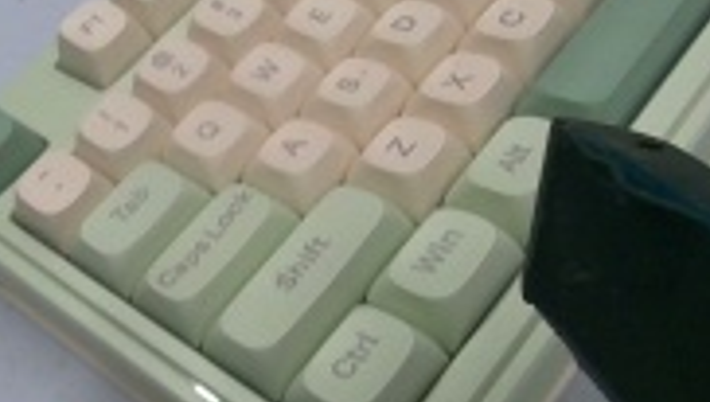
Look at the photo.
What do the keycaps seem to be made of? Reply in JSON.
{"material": "plastic"}
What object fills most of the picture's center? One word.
Keyboard
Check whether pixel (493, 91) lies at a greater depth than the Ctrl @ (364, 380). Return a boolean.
true
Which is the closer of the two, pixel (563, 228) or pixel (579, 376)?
pixel (563, 228)
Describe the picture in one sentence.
A close-up, tilted view shows part of a keyboard with pale pink and green keys, with a dark object covering part of it at the right.
